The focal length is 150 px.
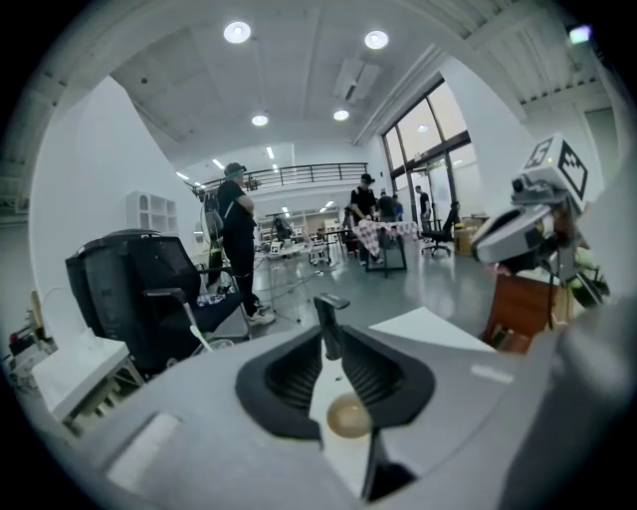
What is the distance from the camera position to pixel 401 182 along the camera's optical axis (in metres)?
5.21

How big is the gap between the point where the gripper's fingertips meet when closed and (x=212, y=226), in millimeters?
1496

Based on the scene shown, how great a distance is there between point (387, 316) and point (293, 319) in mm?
918

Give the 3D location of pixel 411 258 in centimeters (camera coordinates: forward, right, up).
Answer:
(294.5, 181.2, -13.2)

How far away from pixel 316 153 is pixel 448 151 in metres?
4.97

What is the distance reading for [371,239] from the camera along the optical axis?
6.758ft

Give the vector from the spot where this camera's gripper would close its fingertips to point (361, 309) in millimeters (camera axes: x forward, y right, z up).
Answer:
(1357, 357, -533)

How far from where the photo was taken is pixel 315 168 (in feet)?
19.31

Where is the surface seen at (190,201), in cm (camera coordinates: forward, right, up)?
(275.0, -322.2, 120.5)

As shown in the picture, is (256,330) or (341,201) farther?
(341,201)

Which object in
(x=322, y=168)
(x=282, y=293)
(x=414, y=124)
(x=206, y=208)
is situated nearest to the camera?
(x=206, y=208)

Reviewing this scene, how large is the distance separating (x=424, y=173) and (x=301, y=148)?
4.94m

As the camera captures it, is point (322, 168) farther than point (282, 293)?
Yes

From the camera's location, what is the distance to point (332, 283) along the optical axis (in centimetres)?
227.8

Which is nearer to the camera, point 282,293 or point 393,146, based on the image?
point 282,293

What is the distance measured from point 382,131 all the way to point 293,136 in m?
3.67

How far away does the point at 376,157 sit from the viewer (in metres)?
5.63

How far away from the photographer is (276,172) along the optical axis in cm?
576.6

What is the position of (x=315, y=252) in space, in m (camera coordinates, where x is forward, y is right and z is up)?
(3.663, -0.274, -0.004)

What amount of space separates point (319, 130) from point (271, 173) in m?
2.72

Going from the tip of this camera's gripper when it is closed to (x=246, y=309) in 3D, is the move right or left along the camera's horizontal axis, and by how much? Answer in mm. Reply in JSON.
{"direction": "left", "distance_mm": 817}

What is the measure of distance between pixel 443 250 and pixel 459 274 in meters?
1.69

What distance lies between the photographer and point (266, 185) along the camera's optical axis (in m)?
5.83

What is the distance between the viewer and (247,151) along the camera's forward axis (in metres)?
5.28

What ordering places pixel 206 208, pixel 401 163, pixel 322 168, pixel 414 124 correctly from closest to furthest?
pixel 206 208 < pixel 414 124 < pixel 401 163 < pixel 322 168

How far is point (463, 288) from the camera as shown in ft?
4.61

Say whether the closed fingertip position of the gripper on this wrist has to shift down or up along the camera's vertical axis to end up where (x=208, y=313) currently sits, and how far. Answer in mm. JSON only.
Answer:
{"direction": "down", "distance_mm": 307}
